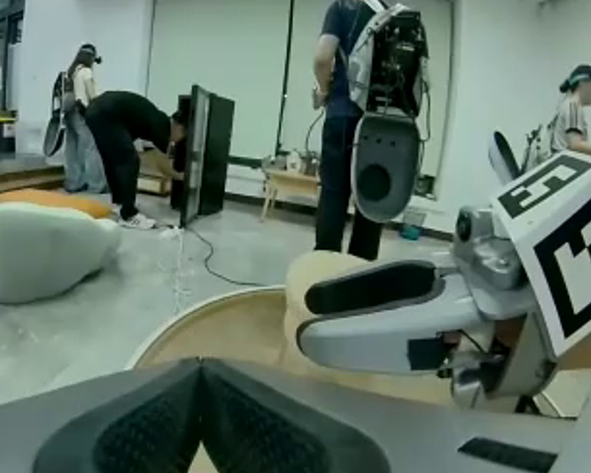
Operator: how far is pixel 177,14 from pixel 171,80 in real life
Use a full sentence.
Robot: Going straight from pixel 171,80 to pixel 177,14 covers 0.90 metres.
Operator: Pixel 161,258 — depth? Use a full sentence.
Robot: The range from the camera to pixel 161,258 is 1.56 metres.
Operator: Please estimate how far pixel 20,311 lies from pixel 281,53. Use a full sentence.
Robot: A string stretched from pixel 20,311 to pixel 281,53 would measure 3.49 metres.
